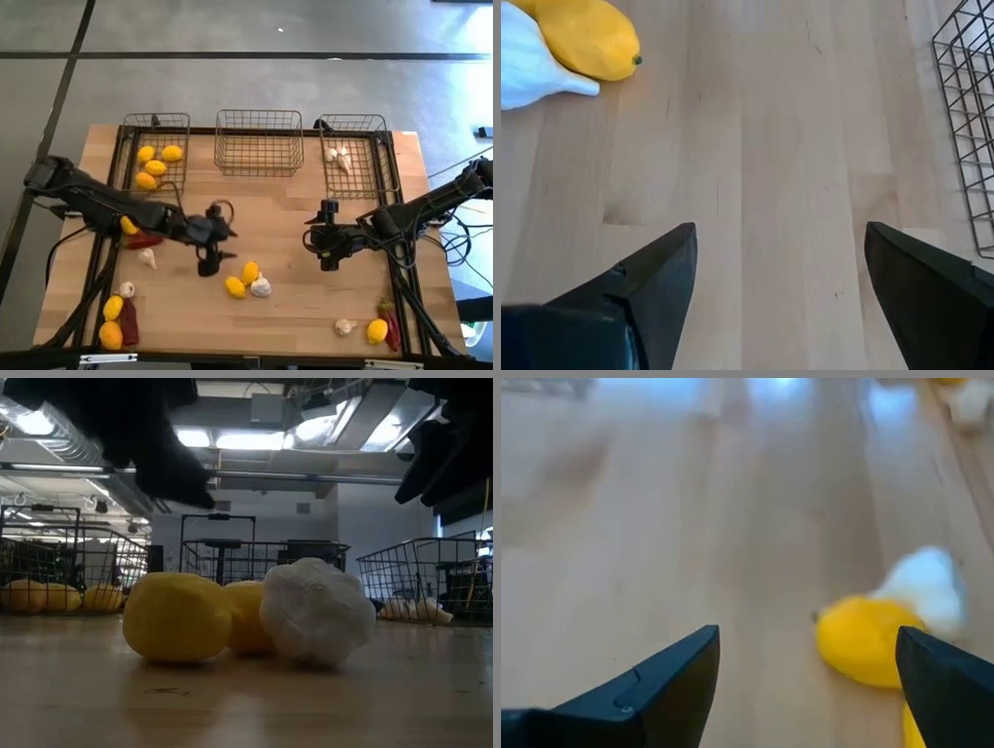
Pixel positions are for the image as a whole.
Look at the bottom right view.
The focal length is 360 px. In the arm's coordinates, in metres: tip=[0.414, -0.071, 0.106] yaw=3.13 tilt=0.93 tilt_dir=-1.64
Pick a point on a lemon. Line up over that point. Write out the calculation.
Lemon: at (863, 640)
Going straight down, the gripper lands at: (781, 723)
Error right in the picture ≈ 0.043 m
Error up in the picture ≈ 0.036 m
Picture right, in the arm's axes = (cos(yaw), sin(yaw)) = (cos(3.13), sin(3.13)) = (-1.000, 0.012)
Picture up, in the arm's axes = (-sin(yaw), cos(yaw)) = (-0.012, -1.000)
Move = error right × picture right + error up × picture up = 0.043 × (-1.000, 0.012) + 0.036 × (-0.012, -1.000) = (-0.043, -0.035) m
Target = tip + move = (0.414, -0.071) + (-0.043, -0.035) = (0.371, -0.106) m
Distance to move = √((-0.043)² + (-0.035)²) = 0.055 m
Lined up before moving (within 0.02 m)? 0.055 ≥ 0.02, so no
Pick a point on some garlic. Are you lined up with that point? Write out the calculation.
Garlic: at (924, 587)
Going straight down, the gripper lands at: (781, 723)
Error right in the picture ≈ 0.081 m
Error up in the picture ≈ 0.067 m
Picture right, in the arm's axes = (cos(yaw), sin(yaw)) = (cos(3.13), sin(3.13)) = (-1.000, 0.012)
Picture up, in the arm's axes = (-sin(yaw), cos(yaw)) = (-0.012, -1.000)
Move = error right × picture right + error up × picture up = 0.081 × (-1.000, 0.012) + 0.067 × (-0.012, -1.000) = (-0.082, -0.066) m
Target = tip + move = (0.414, -0.071) + (-0.082, -0.066) = (0.332, -0.137) m
Distance to move = √((-0.082)² + (-0.066)²) = 0.105 m
Lined up (within 0.02 m)? 0.105 ≥ 0.02, so no
